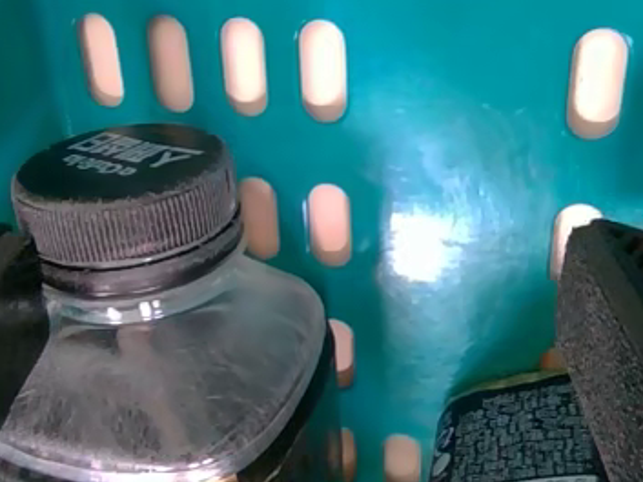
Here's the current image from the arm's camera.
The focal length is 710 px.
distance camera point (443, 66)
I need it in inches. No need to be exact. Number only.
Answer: 6
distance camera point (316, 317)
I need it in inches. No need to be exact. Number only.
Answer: 6
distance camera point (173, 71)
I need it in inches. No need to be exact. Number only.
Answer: 6
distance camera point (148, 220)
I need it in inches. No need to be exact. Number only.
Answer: 5
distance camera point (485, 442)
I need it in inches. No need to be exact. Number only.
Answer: 6
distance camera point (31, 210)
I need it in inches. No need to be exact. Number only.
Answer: 5
